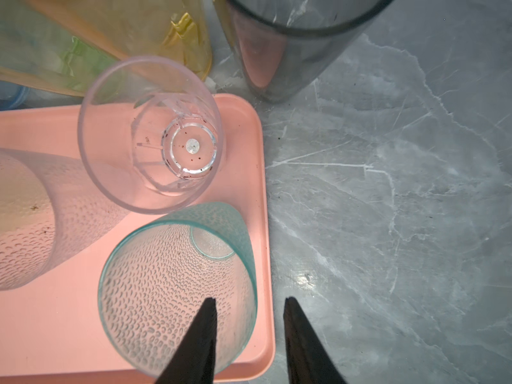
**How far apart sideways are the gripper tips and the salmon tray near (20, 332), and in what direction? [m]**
From here, 0.255 metres to the left.

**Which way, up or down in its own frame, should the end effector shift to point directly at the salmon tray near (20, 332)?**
Shift down.

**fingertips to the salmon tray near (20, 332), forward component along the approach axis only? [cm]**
Around 7.8 centimetres forward.

